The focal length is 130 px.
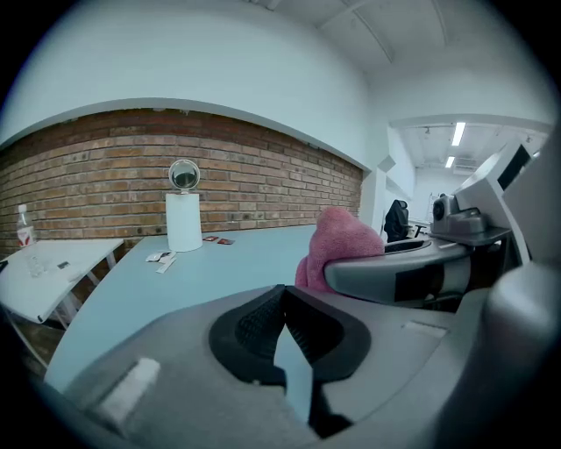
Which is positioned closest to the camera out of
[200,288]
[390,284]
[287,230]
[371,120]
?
[390,284]

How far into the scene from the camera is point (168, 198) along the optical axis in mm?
380

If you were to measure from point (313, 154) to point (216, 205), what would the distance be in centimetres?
85.1

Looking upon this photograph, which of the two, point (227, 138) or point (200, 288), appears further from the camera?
point (227, 138)

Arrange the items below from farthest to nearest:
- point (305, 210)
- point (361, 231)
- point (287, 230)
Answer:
point (305, 210)
point (287, 230)
point (361, 231)

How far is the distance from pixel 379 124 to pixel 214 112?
189.5 centimetres

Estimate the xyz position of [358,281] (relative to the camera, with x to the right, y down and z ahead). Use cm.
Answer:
(5.2, 4.2, 8.0)

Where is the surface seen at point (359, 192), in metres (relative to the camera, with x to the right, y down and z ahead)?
(0.999, -0.366, 1.580)

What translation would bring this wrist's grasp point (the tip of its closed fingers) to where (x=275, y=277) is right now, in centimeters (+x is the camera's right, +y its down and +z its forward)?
(-3.0, 10.4, 23.6)

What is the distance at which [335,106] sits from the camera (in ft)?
3.055

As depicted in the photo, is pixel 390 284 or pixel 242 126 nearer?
pixel 390 284

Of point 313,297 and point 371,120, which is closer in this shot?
point 313,297

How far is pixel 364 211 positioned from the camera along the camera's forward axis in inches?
61.89

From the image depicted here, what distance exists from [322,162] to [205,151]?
925 mm

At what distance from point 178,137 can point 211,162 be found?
0.763 ft

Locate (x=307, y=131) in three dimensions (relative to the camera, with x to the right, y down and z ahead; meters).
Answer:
(0.161, -0.606, 0.801)

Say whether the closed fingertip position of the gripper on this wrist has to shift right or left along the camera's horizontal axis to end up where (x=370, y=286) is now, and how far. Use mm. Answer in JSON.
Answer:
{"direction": "right", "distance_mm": 50}

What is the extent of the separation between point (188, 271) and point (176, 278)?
0.138 ft

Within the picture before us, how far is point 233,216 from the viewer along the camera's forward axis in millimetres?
760

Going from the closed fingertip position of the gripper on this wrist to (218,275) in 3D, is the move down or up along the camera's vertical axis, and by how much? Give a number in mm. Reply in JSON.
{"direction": "down", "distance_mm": 97}

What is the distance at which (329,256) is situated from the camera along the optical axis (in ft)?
0.349

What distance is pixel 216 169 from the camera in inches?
26.17

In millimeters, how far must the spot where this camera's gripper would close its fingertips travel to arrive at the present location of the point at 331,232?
55

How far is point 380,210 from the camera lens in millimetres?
1600

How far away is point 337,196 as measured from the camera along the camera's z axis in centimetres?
131.0

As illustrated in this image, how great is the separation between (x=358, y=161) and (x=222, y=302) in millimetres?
1584

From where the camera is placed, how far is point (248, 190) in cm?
78.8
